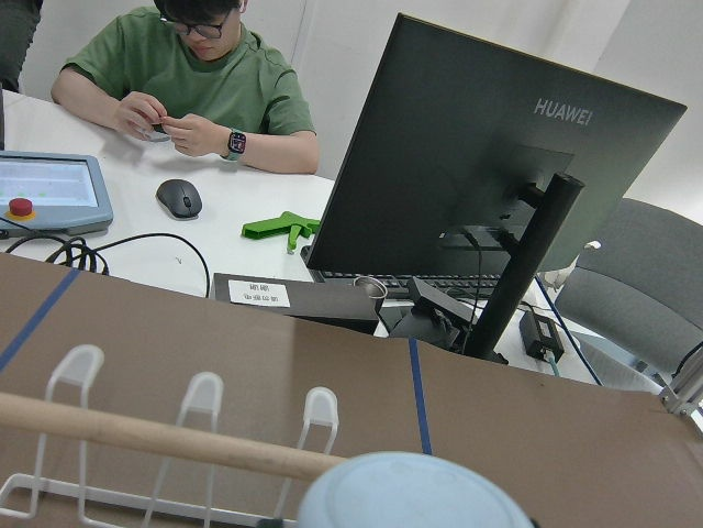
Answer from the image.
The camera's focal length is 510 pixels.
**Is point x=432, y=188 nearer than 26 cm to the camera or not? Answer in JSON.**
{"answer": false}

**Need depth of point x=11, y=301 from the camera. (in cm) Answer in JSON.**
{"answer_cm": 50}

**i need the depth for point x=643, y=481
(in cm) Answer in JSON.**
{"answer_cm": 56}

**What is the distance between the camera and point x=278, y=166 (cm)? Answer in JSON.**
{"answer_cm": 118}

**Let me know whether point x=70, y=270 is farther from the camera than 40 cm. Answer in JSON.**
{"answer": true}

